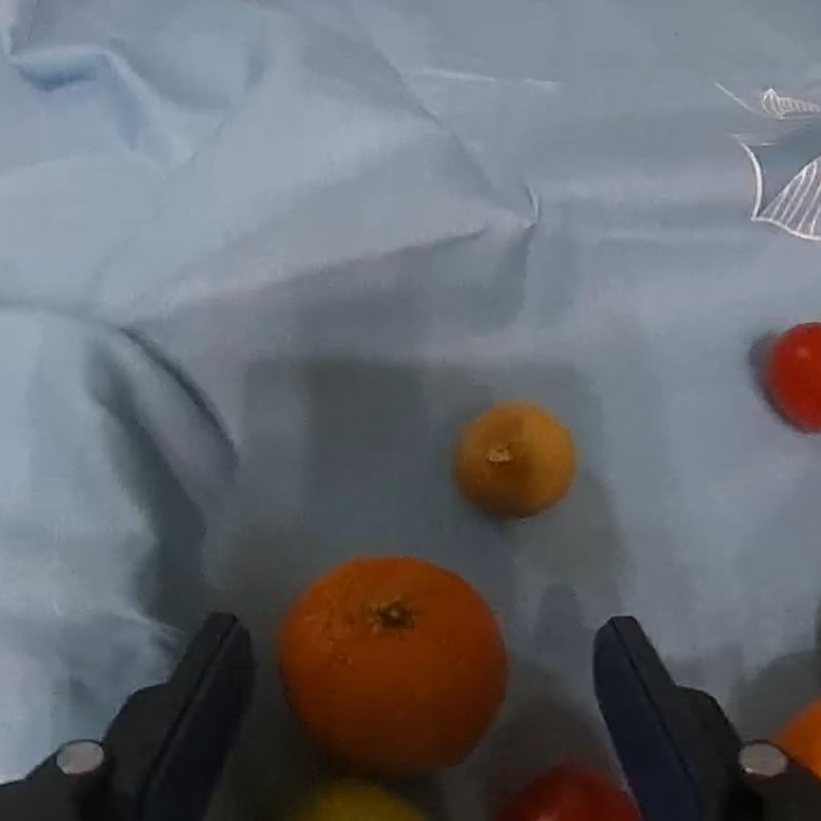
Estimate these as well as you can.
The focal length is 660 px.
left or right: which way does the orange located at column 392, row 653 go to reach the cloth located at column 243, row 151? Left.
Which is it for the orange located at column 392, row 653 to reach the cloth located at column 243, row 151: farther from the camera, or closer to it? Farther.
To get the cloth located at column 243, row 151 to the orange located at column 392, row 653, which way does it have to go in the frame: down or up? Down.
Does the orange located at column 392, row 653 have a width smaller than 0.65 inches? Return a boolean. False
